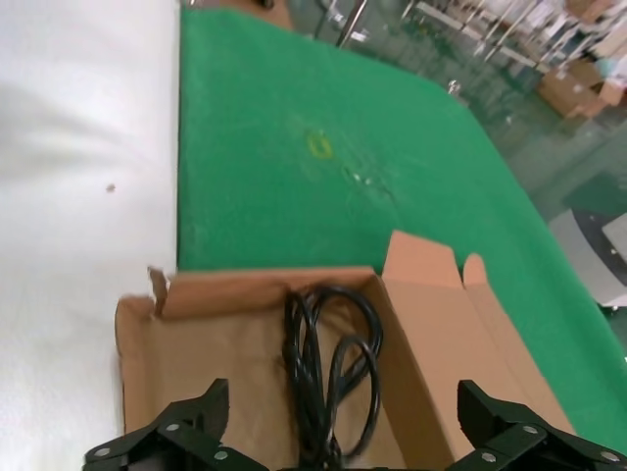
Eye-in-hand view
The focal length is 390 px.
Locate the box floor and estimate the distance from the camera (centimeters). x=217, y=343, 29cm
